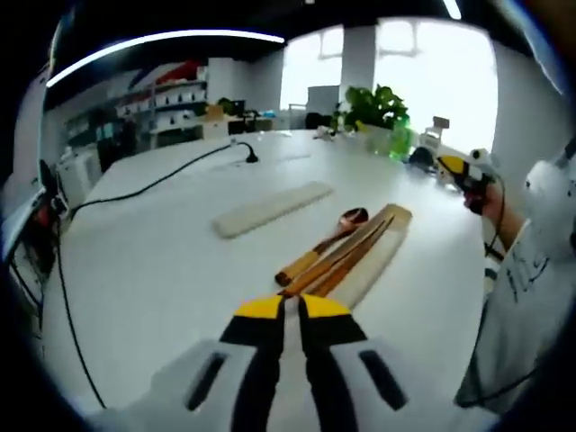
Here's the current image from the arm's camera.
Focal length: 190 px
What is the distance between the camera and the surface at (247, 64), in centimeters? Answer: 381.7 centimeters
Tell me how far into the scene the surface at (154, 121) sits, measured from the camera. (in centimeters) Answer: 309.5 centimeters
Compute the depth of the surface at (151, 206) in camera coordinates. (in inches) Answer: 11.1 inches
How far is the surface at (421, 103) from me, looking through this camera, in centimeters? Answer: 161.7 centimeters
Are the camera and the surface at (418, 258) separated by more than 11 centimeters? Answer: Yes
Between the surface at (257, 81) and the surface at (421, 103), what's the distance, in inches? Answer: 158.4 inches
